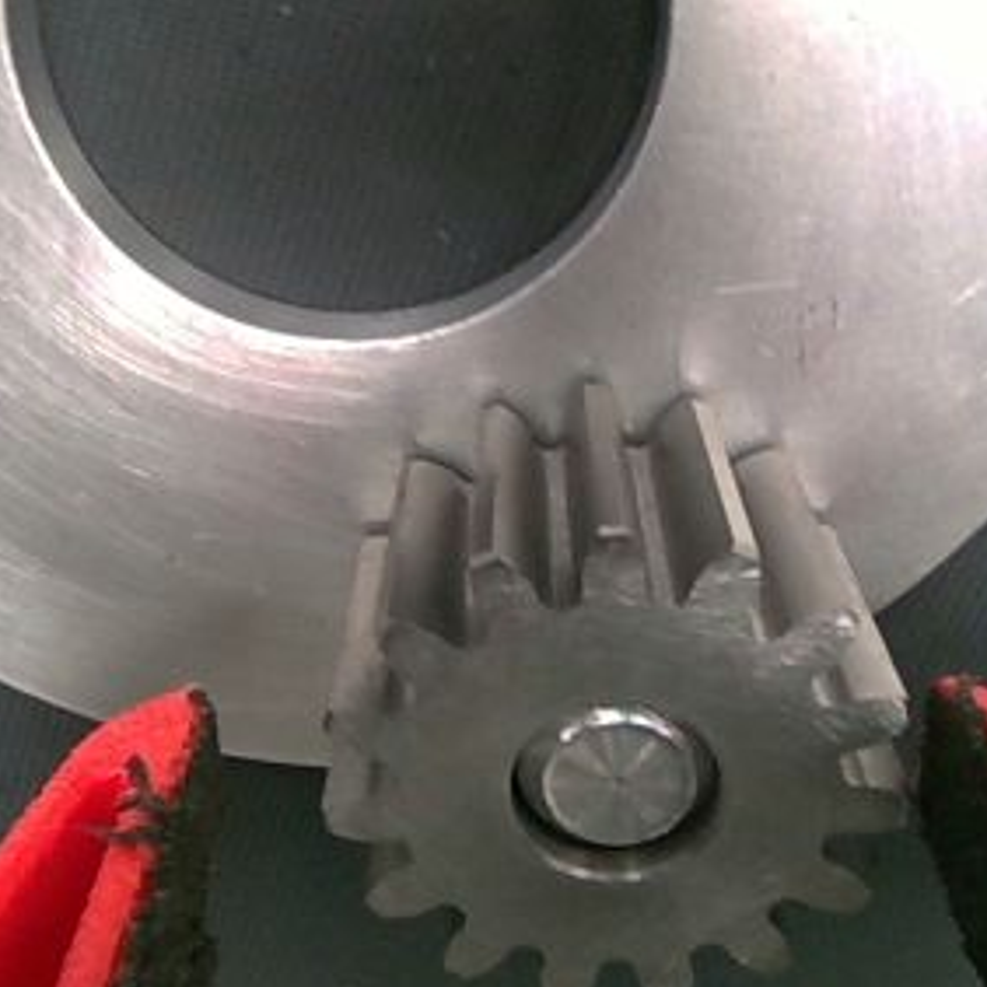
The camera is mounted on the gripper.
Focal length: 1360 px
required jaw opening for the carrier pins seen at (x=596, y=778) - 0.5 in.
